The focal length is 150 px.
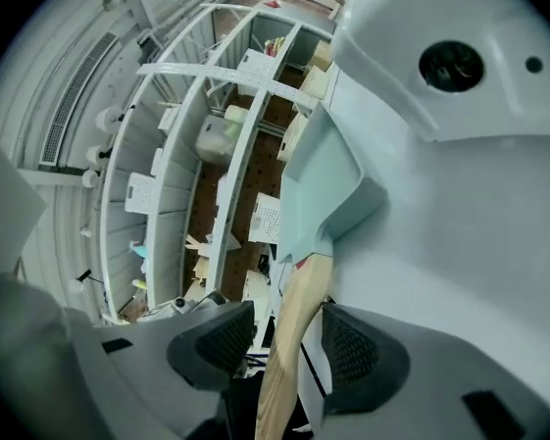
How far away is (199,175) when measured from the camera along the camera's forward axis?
1.356 m

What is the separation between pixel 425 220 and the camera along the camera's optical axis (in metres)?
0.062

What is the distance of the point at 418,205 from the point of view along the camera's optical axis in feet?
0.225

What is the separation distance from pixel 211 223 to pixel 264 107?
1280 millimetres

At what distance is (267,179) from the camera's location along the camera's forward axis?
150.0cm

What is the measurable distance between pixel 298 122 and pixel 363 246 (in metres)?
0.930

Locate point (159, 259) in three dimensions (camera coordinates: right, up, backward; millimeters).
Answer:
(-823, -261, -901)

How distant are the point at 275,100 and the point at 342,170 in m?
1.744

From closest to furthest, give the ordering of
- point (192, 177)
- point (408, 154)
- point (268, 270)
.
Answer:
point (408, 154), point (268, 270), point (192, 177)

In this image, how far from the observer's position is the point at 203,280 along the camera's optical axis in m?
0.953

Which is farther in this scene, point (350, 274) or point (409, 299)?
point (350, 274)

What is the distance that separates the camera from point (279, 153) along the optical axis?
1143 mm

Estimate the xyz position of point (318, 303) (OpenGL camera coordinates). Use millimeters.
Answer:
(30, -59, -93)

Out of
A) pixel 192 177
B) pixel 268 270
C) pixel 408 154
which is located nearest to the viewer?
pixel 408 154

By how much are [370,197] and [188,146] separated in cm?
126.5

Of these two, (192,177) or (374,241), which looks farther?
(192,177)

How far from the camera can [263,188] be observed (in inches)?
59.07

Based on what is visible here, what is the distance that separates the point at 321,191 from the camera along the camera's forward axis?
0.690ft

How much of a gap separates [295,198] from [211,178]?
4.413ft

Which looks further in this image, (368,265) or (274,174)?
(274,174)

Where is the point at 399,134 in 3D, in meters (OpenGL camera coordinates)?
(0.099, 0.072, -0.089)

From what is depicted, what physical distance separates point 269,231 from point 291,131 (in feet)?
2.539

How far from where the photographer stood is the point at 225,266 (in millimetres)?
1460
